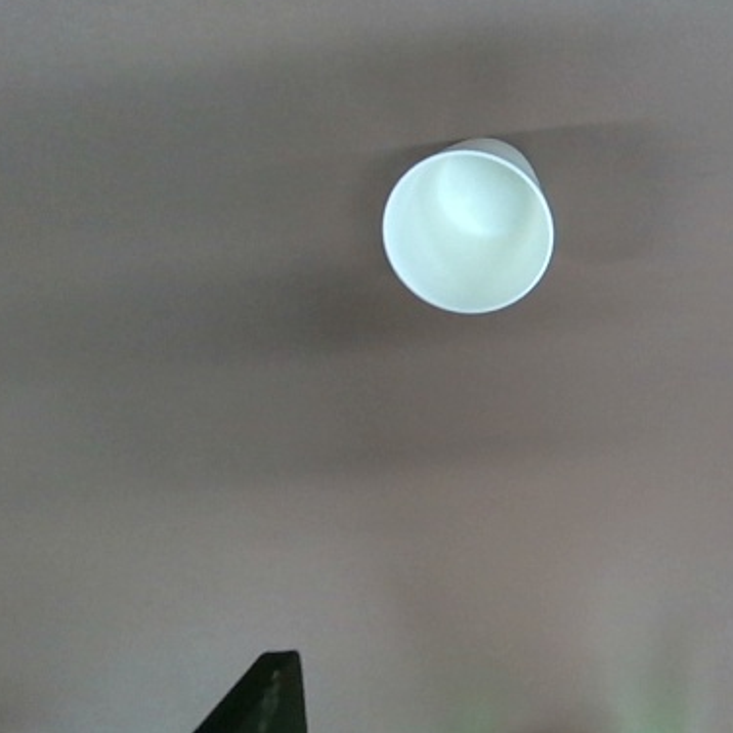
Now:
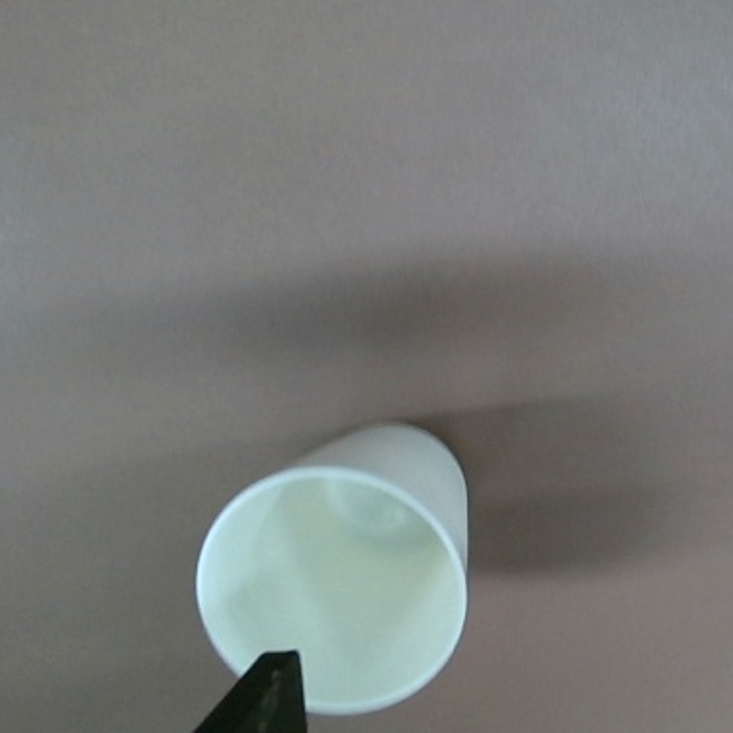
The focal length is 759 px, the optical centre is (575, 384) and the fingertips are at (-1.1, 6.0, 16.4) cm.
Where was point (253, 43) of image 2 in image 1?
out of view
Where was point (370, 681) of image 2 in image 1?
[481, 299]
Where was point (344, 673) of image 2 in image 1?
[464, 294]
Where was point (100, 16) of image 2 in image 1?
out of view
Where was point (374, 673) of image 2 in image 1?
[483, 295]
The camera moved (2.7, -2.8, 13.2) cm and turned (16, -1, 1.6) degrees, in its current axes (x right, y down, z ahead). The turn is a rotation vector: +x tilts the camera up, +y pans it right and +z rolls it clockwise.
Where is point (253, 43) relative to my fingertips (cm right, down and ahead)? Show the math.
In image 1: out of view, so can't triangulate
Estimated depth ≈ 25.3 cm
Right of the camera ≈ -10.9 cm
Down from the camera ≈ -11.5 cm
Offset = (right, down, depth) - fingertips = (-10.9, -11.5, 25.3) - (-1.1, 6.0, 16.4) = (-9.8, -17.5, 8.9) cm
Between the fingers? no
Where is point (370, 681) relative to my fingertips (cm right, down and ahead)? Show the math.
In image 1: (481, 299)
Lens distortion: small
Corrected for the turn = (481, 299) rotated by (-16, 1, -1.6) degrees = (494, 515)
Shift in y = 515 - 681 = -166 px
Pixels from centre = 515 - 384 = 131 px
Depth = (focal length · move down - pixels from centre · move ahead) / shift = (759 · (-2.8) - 131 · 13.2) / (-166) = (-2125.2 - 1729.2) / (-166) = -3854.4 / (-166) = 23.2 cm
Right of the camera = (x - centre x) · depth / focal length = (370 - 575) · 23.2 / 759 = -6.3 cm
Down from the camera = (y - centre y) · depth / focal length = (681 - 384) · 23.2 / 759 = 9.1 cm
Offset = (right, down, depth) - fingertips = (-6.3, 9.1, 23.2) - (-1.1, 6.0, 16.4) = (-5.2, 3.1, 6.8) cm
Between the fingers? no
